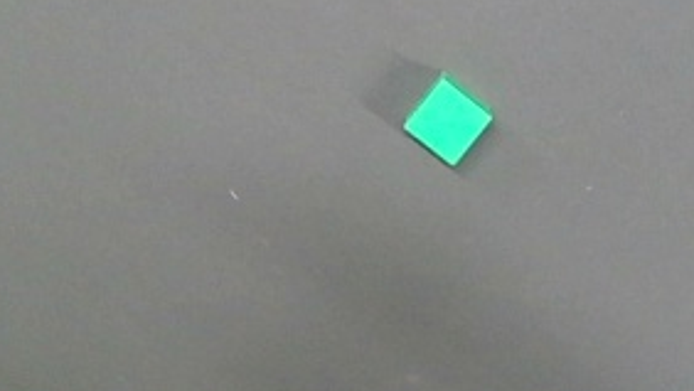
> How broad is the green cube at pixel (x=449, y=119)?
38 millimeters
> Say the depth of the green cube at pixel (x=449, y=119).
524 millimeters
